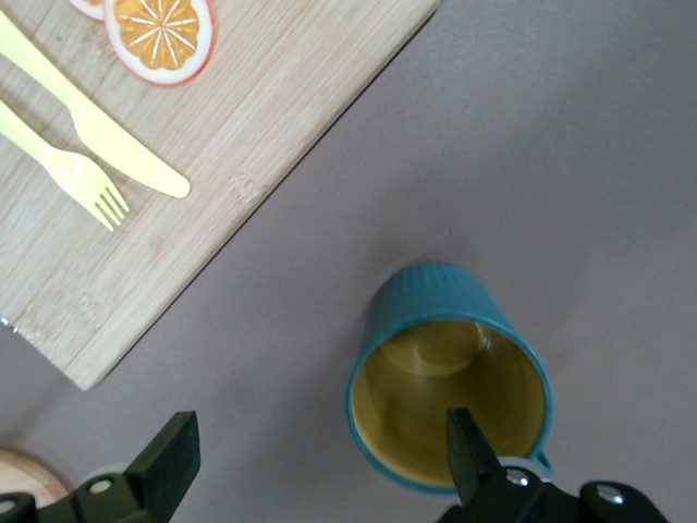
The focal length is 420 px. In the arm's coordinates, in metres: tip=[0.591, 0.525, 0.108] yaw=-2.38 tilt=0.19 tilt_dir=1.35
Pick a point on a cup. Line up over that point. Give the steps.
Cup: pixel (441, 349)
Spot straight below the gripper: (359, 321)
Gap right in the image ≈ 0.052 m
Gap up in the image ≈ -0.016 m
Image right, in the arm's axes = (cos(yaw), sin(yaw)) = (cos(-2.38), sin(-2.38)) = (-0.724, -0.690)
Image up, in the arm's axes = (-sin(yaw), cos(yaw)) = (0.690, -0.724)
Move = gap right · image right + gap up · image up = 0.052 · (-0.724, -0.690) + (-0.016) · (0.690, -0.724) = (-0.049, -0.024) m
Goal = tip + move = (0.591, 0.525) + (-0.049, -0.024) = (0.542, 0.501) m
Distance to move = √((-0.049)² + (-0.024)²) = 0.055 m
Lined up to begin with (within 0.02 m)? 0.055 ≥ 0.02, so no
